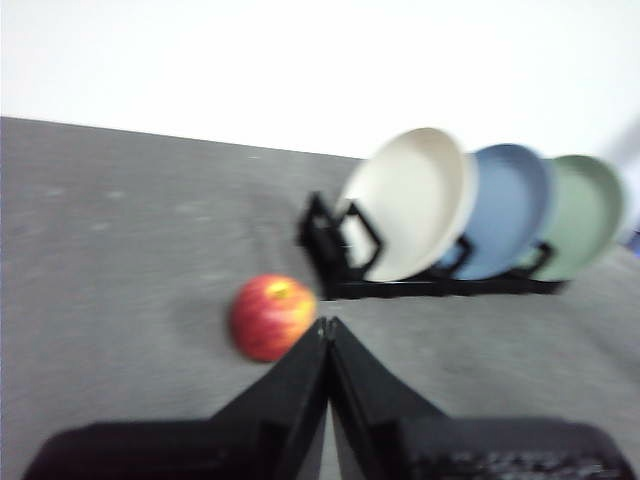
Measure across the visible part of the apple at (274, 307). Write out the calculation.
Physical span ≈ 8.3 cm
Opposite edges: (237, 349), (298, 281)
Apparent span = sqrt((298 - 237)^2 + (349 - 281)^2) = 91 px
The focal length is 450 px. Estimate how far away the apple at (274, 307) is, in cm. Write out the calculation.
Depth = focal length * physical span / apparent span = 450 * 8.3 / 91 = 41.0 cm
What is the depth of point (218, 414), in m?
0.081
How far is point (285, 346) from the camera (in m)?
0.409
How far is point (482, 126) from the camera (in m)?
1.003
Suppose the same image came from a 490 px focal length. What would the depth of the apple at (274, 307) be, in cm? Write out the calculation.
Depth = focal length * physical span / apparent span = 490 * 8.3 / 91 = 44.7 cm
